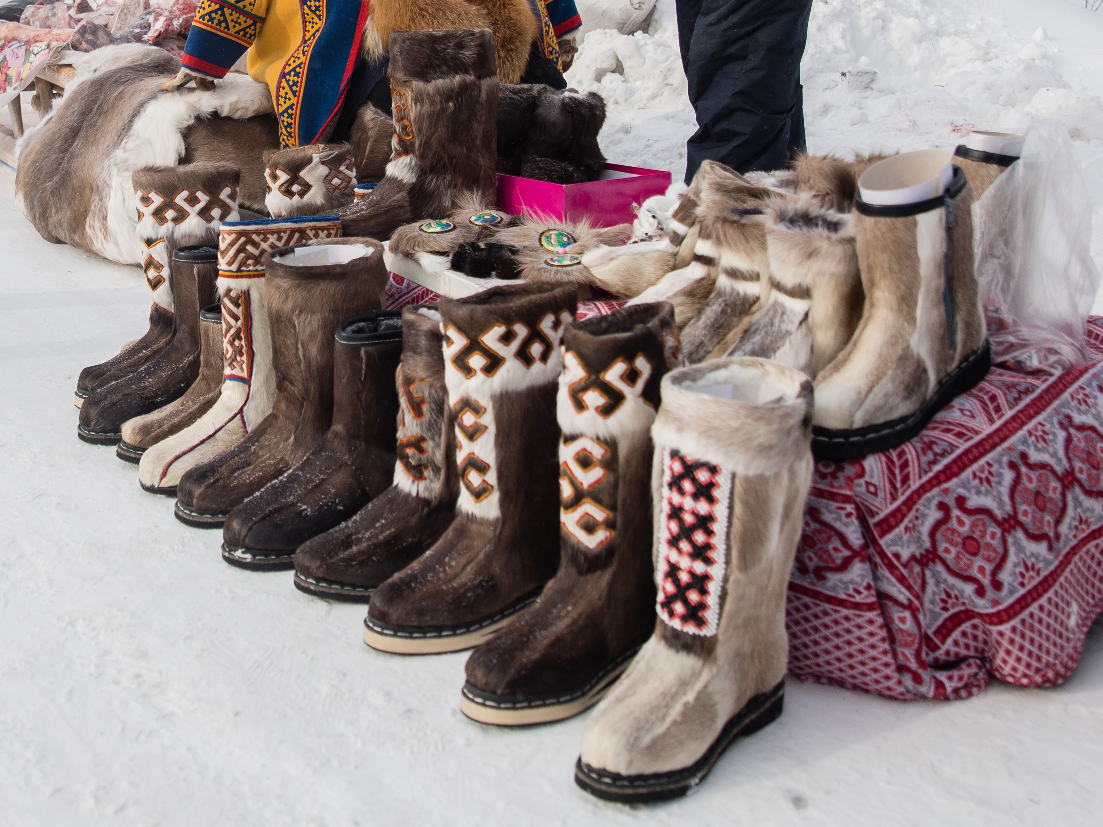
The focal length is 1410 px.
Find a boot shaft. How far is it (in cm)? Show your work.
Location: (611, 433)
Edge pixels: (596, 568), (624, 308)
Apparent size = sqrt((624 - 596)^2 + (568 - 308)^2) = 262 px
Physical size: about 22.4 cm
Depth = focal length * physical size / apparent size = 1410 * 22.4 / 262 = 120.5 cm
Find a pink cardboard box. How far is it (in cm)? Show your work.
Location: (584, 196)
Edge pixels: (497, 201), (665, 190)
Apparent size = sqrt((665 - 497)^2 + (201 - 190)^2) = 168 px
Physical size: about 24.4 cm
Depth = focal length * physical size / apparent size = 1410 * 24.4 / 168 = 204.8 cm
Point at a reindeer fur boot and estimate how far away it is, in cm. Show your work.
Location: (710, 580)
Edge pixels: (657, 799), (763, 362)
Apparent size = sqrt((763 - 657)^2 + (799 - 362)^2) = 450 px
Physical size: about 36.1 cm
Depth = focal length * physical size / apparent size = 1410 * 36.1 / 450 = 113.1 cm
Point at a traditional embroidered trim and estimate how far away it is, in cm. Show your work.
Location: (693, 543)
Edge pixels: (691, 633), (693, 459)
Apparent size = sqrt((693 - 691)^2 + (633 - 459)^2) = 174 px
Physical size: about 14.0 cm
Depth = focal length * physical size / apparent size = 1410 * 14.0 / 174 = 113.4 cm
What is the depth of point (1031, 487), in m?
1.257
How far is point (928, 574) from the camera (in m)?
1.237
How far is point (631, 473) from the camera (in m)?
1.214
